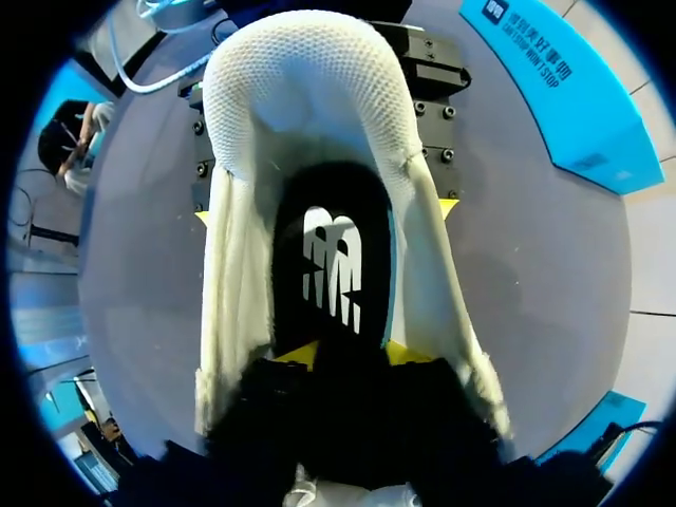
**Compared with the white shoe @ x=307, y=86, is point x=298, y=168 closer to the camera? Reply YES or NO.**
NO

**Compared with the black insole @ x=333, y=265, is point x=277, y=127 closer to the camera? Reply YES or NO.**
YES

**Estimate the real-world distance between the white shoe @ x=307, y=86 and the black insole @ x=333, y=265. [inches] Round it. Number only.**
3

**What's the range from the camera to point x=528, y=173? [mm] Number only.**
150

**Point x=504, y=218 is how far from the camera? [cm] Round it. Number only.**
15

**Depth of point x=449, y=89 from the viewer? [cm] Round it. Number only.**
7

